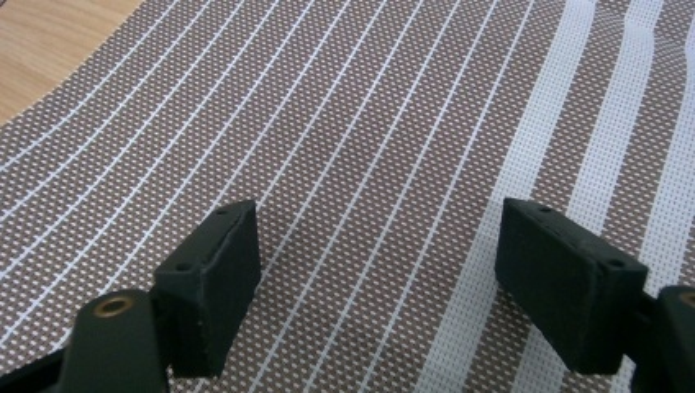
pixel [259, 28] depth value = 5.5 inches
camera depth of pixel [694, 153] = 4.7 inches
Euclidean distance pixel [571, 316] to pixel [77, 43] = 7.2 inches
